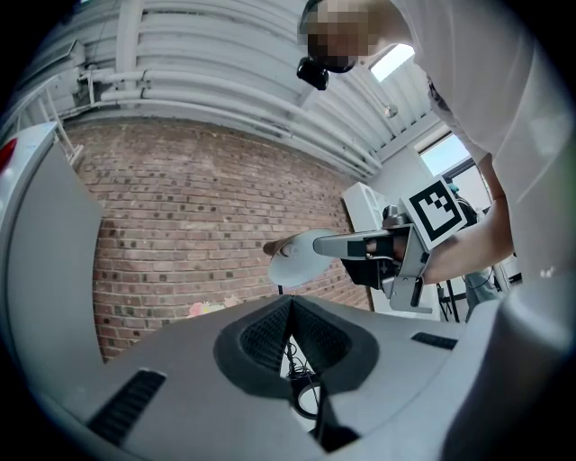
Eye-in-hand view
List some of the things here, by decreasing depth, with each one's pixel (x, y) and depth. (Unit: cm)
- white cabinet: [364, 205], 139.2 cm
- pink flower: [195, 310], 28.0 cm

